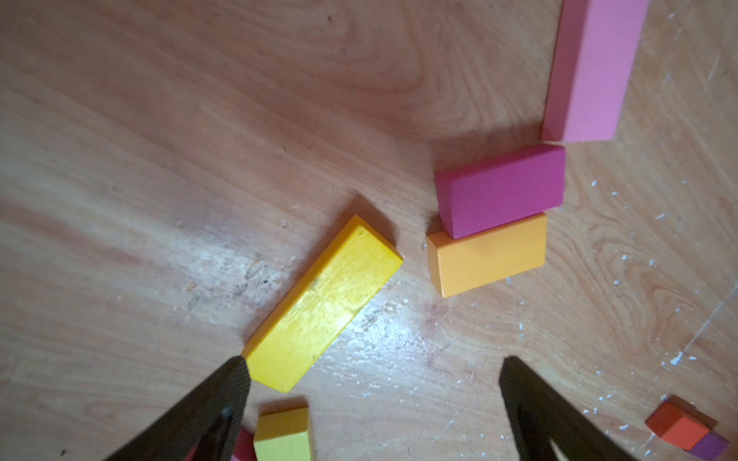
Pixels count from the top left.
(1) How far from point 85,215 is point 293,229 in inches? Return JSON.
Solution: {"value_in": 3.1}
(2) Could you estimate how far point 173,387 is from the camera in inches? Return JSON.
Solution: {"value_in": 5.2}
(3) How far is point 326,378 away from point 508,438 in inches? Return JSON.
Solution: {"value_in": 6.5}
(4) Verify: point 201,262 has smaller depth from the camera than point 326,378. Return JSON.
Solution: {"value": true}
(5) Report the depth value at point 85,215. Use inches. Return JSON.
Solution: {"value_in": 4.0}
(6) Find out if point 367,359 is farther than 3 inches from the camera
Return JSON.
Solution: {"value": true}
